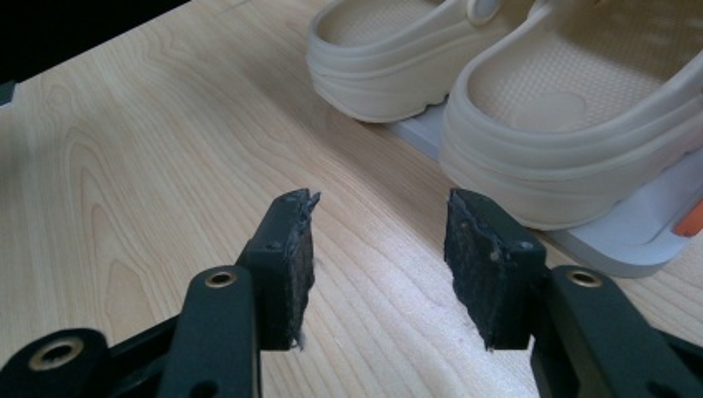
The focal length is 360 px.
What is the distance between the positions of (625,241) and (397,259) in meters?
0.103

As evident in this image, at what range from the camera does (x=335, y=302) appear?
178 millimetres

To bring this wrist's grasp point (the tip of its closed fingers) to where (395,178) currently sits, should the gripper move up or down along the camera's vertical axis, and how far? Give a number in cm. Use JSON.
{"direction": "up", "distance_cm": 2.1}

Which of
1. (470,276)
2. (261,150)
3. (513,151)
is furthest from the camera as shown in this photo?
(261,150)

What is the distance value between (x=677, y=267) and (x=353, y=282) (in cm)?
14.6

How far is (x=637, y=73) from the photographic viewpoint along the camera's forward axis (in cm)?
17.7

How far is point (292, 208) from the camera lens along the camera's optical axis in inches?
3.66

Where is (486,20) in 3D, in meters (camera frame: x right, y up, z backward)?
(0.078, 0.102, -0.203)

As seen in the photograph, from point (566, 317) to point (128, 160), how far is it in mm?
303

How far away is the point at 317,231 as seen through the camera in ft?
0.674

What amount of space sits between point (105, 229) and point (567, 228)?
272 millimetres

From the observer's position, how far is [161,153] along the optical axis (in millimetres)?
273

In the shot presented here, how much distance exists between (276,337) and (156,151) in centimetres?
24.8

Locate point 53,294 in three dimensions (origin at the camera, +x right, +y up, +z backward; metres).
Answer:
(-0.177, -0.056, -0.213)

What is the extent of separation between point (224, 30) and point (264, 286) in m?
0.377

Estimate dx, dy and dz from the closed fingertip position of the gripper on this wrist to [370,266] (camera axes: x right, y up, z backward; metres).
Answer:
(0.002, -0.026, -0.074)

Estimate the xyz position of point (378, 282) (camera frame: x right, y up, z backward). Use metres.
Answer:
(0.015, -0.041, -0.180)

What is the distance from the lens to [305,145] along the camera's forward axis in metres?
0.249

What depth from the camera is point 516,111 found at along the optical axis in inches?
6.83

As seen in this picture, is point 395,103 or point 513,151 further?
point 395,103

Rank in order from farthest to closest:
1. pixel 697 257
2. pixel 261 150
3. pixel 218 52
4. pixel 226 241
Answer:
1. pixel 218 52
2. pixel 261 150
3. pixel 226 241
4. pixel 697 257

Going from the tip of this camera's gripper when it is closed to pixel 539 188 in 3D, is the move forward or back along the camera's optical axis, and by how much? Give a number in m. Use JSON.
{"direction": "forward", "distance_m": 0.032}

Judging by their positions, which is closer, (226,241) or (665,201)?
(665,201)

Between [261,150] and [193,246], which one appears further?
[261,150]

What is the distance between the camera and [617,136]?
131 millimetres

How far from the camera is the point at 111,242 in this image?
22.9 cm

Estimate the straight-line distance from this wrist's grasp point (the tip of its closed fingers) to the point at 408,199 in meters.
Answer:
0.098
